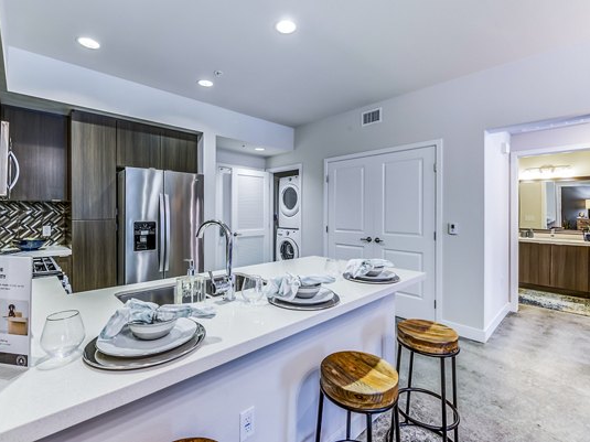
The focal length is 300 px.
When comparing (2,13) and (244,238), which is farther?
(244,238)

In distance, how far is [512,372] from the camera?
2406 mm

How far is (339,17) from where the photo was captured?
2.11m

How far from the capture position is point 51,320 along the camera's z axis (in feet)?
2.79

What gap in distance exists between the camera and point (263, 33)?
2.34 metres

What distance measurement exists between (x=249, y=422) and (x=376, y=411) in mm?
522

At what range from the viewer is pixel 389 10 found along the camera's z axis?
203 centimetres

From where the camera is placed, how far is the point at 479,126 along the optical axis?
2927 mm

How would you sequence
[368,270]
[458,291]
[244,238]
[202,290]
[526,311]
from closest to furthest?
[202,290]
[368,270]
[458,291]
[526,311]
[244,238]

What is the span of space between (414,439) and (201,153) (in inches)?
138

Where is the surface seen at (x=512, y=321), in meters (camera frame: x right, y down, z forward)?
(2.61, 1.20, 3.52)

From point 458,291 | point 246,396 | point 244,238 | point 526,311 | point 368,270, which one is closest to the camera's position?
point 246,396

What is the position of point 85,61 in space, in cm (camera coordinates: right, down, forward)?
(-189, -145, 281)

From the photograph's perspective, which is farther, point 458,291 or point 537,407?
point 458,291

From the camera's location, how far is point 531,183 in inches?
211

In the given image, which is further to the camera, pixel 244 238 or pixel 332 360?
pixel 244 238

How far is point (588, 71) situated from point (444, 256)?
1956mm

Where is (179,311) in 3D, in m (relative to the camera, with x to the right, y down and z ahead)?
(-0.39, 0.30, 1.02)

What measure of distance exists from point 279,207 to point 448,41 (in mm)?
3546

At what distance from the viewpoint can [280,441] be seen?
1380mm

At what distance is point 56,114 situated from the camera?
3175 millimetres

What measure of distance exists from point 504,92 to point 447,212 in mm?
1239

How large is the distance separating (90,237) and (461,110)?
3967 mm
